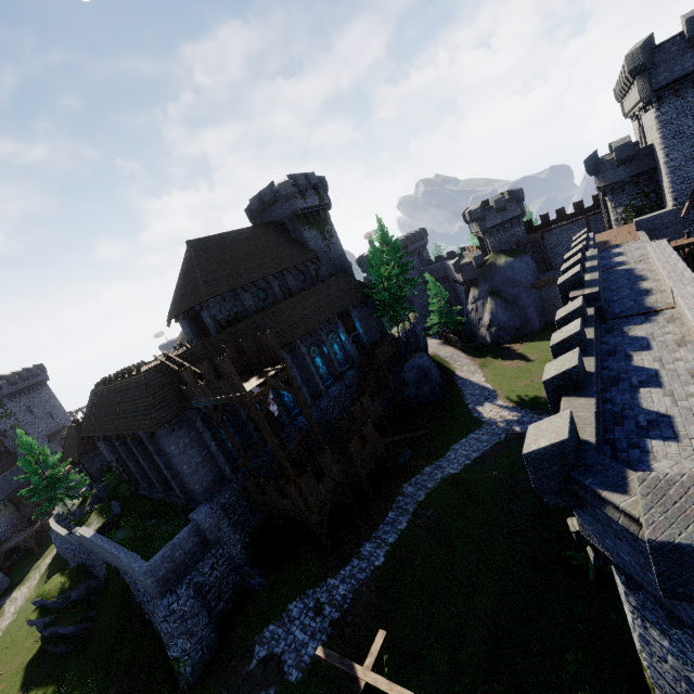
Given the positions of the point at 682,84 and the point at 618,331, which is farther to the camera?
the point at 682,84

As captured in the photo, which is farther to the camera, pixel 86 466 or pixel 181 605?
pixel 86 466

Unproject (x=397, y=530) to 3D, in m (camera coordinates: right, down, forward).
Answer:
(3.04, 11.07, 20.89)

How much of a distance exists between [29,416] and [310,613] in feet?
206

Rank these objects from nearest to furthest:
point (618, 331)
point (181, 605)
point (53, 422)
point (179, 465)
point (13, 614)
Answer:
1. point (618, 331)
2. point (181, 605)
3. point (179, 465)
4. point (13, 614)
5. point (53, 422)

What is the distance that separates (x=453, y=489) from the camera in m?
23.8

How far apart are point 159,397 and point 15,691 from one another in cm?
2547

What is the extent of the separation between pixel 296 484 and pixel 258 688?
8645 mm

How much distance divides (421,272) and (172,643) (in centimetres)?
6084

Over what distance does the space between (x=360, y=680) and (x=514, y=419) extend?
25367 millimetres

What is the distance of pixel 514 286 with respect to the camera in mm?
45719

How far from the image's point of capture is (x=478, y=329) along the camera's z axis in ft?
161

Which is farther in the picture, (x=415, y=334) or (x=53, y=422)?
(x=53, y=422)

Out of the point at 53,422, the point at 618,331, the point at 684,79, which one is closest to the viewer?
the point at 618,331

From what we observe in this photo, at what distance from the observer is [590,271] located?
68.9 feet

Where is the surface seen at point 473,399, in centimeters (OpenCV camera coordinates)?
(1316, 548, 3616)

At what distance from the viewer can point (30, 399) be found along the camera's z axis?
190 ft

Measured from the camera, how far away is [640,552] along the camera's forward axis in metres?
7.86

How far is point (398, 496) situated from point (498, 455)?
848 cm

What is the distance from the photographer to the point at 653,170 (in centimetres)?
3228

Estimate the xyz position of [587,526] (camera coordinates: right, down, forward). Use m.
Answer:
(6.64, 4.96, 9.59)

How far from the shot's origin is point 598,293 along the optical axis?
17.8 m

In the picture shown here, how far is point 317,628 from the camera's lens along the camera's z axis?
16828 millimetres
